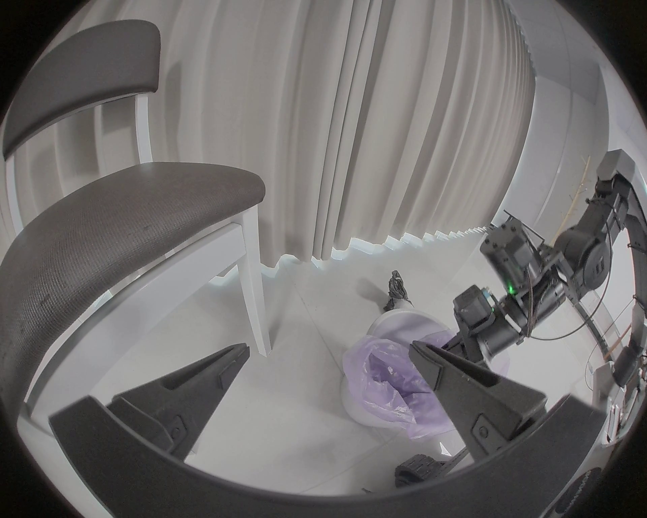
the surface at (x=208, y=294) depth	21 inches
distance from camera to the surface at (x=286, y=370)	16 inches
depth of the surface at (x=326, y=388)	15 inches
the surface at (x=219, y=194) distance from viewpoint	5 inches
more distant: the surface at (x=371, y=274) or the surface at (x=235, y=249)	the surface at (x=371, y=274)
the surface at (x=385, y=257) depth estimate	36 inches
